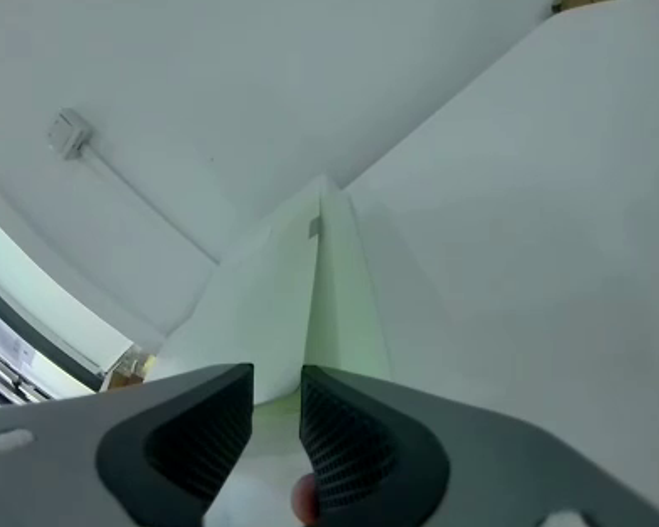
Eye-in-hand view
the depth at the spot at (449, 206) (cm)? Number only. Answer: 25.3
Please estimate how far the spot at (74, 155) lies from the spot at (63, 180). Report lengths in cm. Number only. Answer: 7.5
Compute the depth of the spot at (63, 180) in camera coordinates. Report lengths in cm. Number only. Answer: 36.4
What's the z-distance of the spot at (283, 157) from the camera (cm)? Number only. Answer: 46.3
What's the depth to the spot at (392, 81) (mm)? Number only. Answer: 435
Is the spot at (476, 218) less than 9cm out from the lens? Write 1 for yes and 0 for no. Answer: 0
